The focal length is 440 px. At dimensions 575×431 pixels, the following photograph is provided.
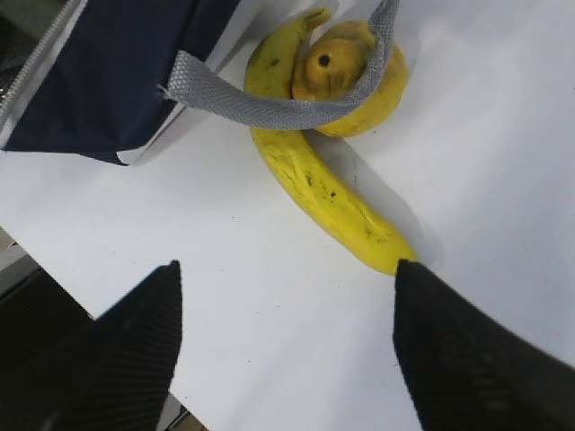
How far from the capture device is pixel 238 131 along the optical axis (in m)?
0.338

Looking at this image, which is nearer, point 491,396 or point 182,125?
point 491,396

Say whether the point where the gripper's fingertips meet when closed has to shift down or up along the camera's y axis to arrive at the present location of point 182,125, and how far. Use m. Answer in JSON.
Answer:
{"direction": "up", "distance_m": 0.082}

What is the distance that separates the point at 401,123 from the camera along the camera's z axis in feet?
1.078

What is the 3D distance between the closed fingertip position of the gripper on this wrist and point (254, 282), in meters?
0.216

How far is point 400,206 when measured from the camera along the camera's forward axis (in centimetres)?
32.7

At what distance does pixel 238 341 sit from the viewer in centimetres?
33.2

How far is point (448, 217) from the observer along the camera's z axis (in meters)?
0.323

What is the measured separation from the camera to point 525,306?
317 millimetres

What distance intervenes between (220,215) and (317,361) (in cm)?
13.1

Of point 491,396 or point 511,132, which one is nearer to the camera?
point 491,396

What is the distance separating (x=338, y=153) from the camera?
333mm

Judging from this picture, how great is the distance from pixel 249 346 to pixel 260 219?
0.095 metres

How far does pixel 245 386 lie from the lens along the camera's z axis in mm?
331

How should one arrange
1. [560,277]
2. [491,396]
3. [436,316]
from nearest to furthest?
[491,396], [436,316], [560,277]

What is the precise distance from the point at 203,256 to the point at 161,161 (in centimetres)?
8.0

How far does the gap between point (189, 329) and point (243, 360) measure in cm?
4.7

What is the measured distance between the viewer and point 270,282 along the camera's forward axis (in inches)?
13.03

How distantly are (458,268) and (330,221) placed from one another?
0.107m

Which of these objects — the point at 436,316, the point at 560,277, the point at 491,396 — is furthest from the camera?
the point at 560,277

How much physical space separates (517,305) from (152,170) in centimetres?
28.7

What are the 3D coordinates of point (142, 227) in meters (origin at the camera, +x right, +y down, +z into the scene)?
(-0.113, 0.022, 0.338)

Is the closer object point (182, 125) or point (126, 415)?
point (126, 415)

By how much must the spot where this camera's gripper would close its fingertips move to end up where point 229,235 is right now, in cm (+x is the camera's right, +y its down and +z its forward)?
(-4.4, 0.3, 21.4)

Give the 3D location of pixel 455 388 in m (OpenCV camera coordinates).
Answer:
(0.031, 0.035, 0.083)

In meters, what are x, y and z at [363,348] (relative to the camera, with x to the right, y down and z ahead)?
(0.054, 0.110, 0.324)

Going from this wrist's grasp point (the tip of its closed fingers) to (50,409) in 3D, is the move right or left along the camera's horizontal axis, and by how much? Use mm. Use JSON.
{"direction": "left", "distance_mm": 31}
